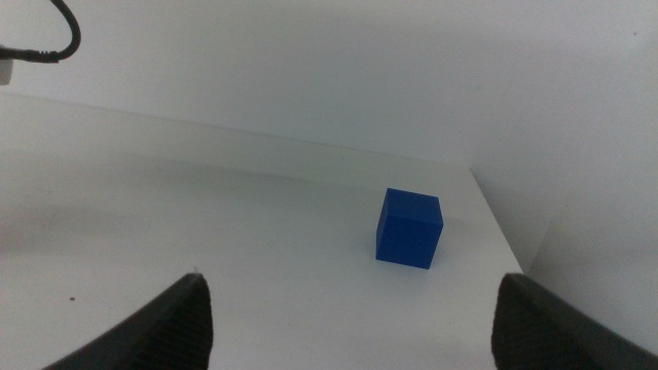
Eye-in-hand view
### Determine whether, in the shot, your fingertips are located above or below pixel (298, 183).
below

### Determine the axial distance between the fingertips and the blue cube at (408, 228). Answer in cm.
26.0 cm

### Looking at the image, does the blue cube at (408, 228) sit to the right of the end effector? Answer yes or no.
yes

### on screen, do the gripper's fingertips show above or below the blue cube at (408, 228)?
below

